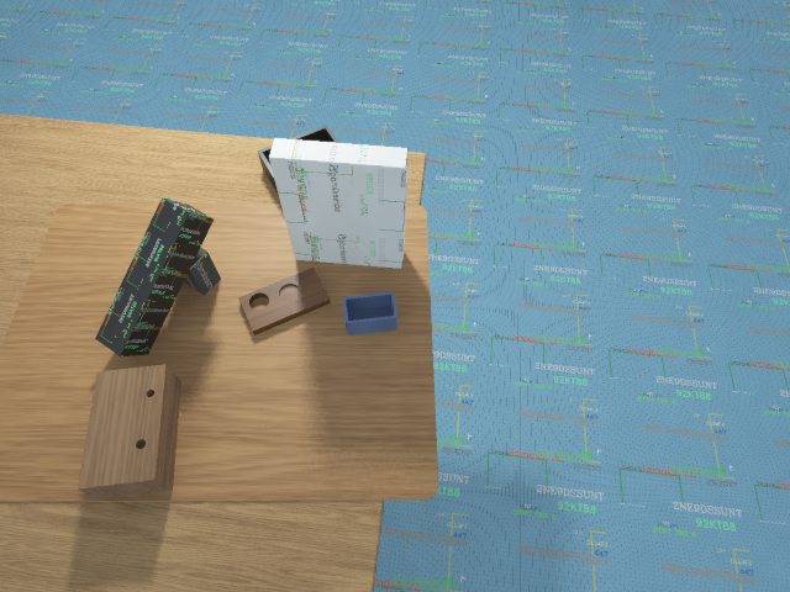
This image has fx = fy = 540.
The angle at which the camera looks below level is 59 deg.
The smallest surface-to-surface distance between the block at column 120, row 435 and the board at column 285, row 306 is 11 cm.
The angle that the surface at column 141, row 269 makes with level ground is 32 deg.
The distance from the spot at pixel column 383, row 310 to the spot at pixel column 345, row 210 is 15 cm.
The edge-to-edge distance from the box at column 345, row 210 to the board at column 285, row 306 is 2 cm.
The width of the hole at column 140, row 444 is 1 cm.
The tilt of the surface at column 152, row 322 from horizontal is 90 deg.
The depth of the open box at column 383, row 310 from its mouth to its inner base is 3 cm.
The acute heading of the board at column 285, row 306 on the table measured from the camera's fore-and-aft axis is 62 deg.
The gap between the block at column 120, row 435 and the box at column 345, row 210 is 23 cm.
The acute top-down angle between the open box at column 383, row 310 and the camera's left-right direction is 8 deg.
